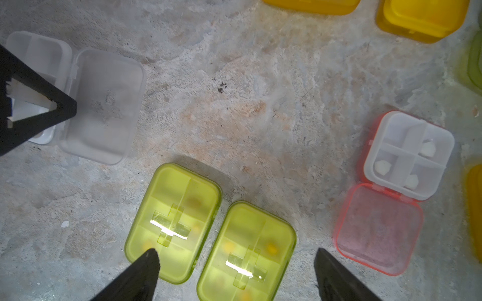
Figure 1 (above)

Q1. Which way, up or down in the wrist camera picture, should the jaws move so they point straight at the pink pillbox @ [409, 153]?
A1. up

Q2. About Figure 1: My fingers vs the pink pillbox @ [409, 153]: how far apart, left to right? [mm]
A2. right by 166 millimeters

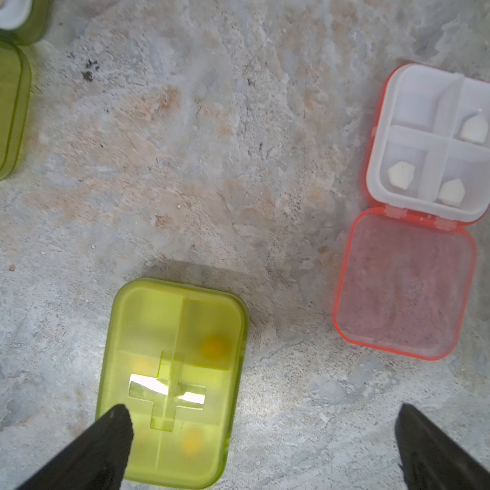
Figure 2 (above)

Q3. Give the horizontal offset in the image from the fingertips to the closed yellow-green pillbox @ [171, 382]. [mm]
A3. left by 45 millimeters

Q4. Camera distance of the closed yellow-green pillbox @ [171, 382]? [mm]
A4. 139 millimeters

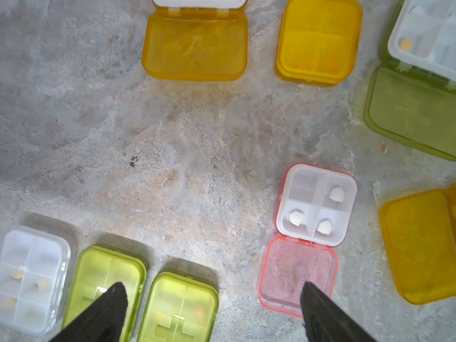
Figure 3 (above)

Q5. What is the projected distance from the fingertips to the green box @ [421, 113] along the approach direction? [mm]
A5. 139 millimeters

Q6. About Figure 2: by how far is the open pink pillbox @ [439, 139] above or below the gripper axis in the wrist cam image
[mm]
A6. up by 76 millimeters

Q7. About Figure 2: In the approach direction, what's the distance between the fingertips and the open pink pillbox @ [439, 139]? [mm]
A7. 97 millimeters

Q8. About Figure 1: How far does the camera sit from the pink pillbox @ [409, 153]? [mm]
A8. 160 millimeters

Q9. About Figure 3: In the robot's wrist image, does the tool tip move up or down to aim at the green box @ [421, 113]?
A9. up

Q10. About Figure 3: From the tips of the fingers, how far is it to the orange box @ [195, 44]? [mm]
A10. 211 millimeters

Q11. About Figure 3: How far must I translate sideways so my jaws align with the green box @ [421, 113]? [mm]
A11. right by 210 millimeters

